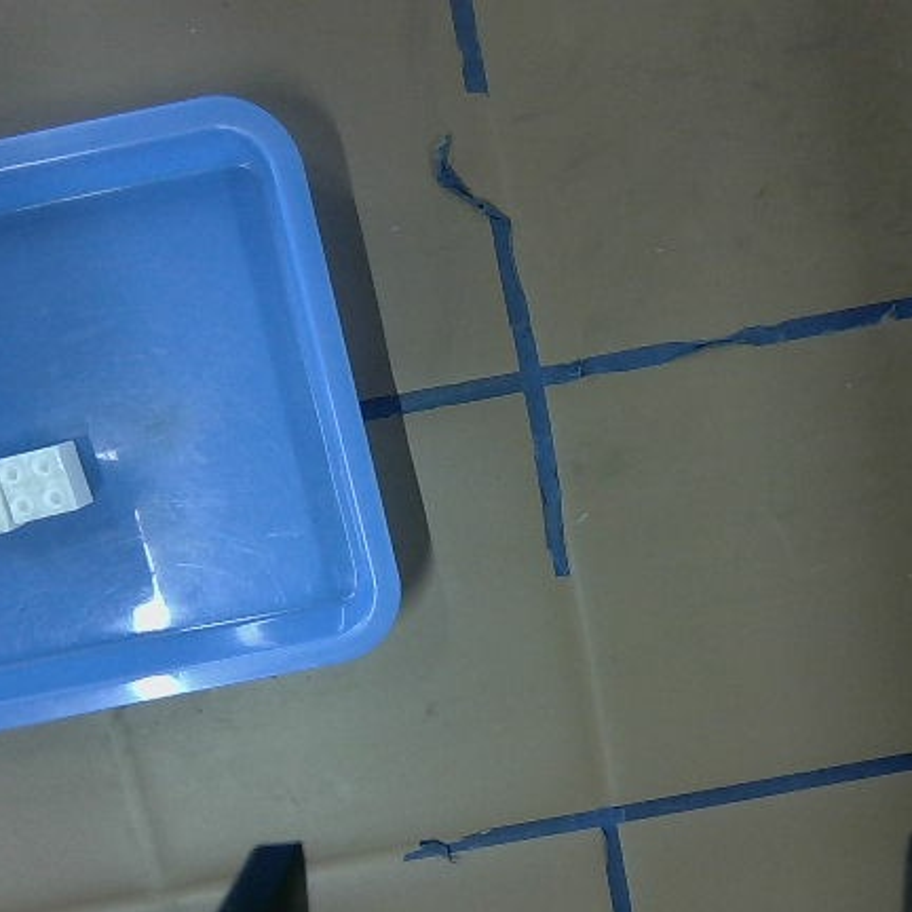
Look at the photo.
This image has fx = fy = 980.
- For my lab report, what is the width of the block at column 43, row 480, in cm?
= 3.8
